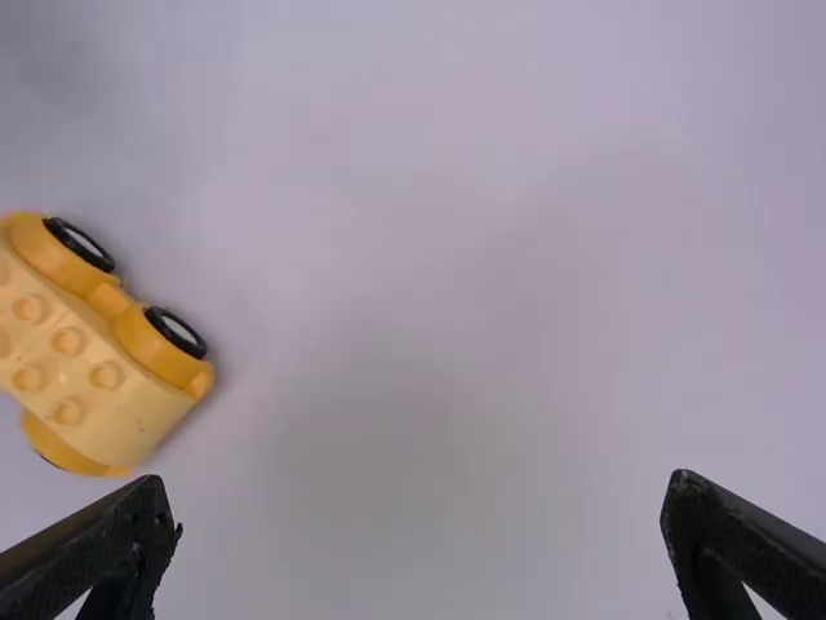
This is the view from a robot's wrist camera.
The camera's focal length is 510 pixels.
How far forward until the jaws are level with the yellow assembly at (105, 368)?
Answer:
Approx. 70 mm.
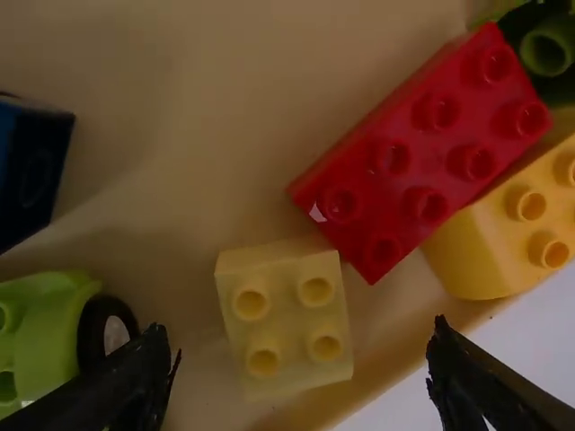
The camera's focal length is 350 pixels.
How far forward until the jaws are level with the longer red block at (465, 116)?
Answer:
Approx. 19 mm.
